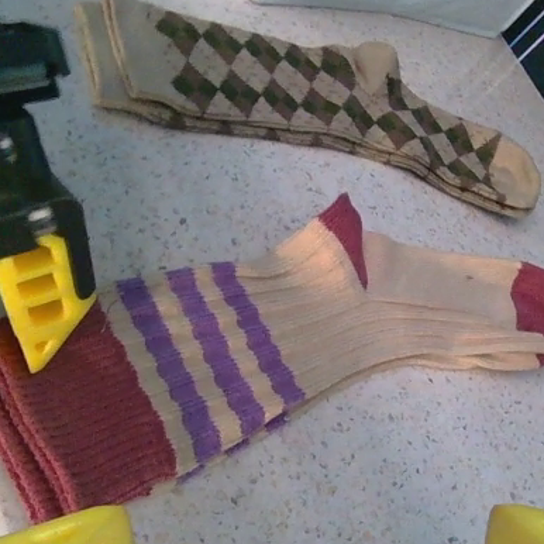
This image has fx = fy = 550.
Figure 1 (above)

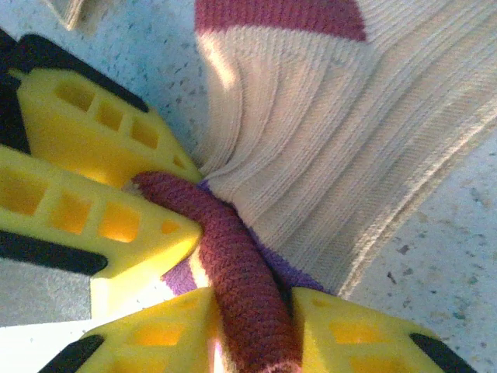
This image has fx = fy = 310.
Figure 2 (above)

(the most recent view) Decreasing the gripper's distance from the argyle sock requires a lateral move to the right.
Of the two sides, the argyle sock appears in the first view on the left.
